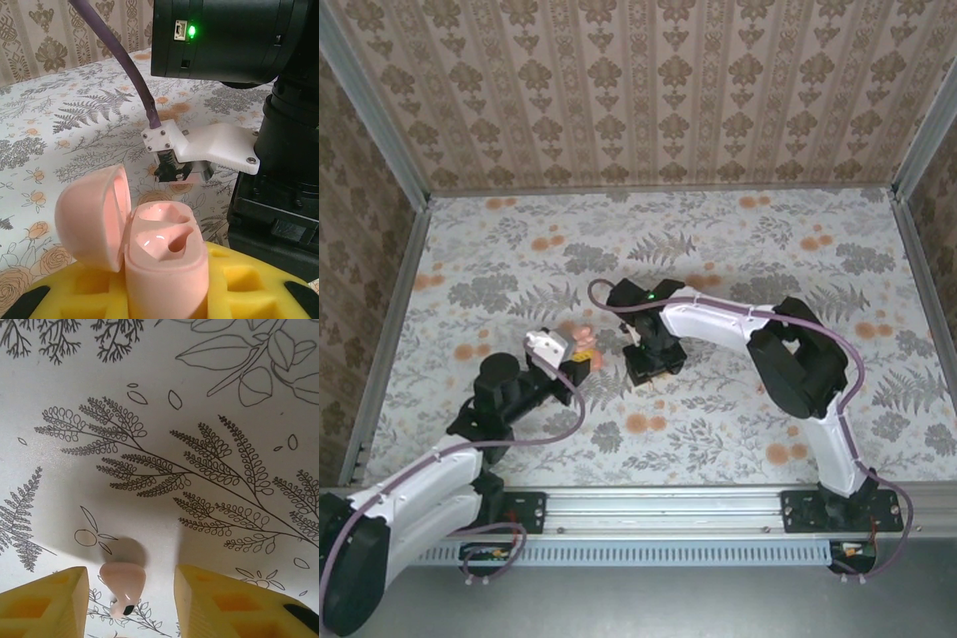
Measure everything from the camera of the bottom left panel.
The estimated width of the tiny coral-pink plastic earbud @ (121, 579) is 0.5 inches.
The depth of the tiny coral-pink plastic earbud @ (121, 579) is 3.5 inches.
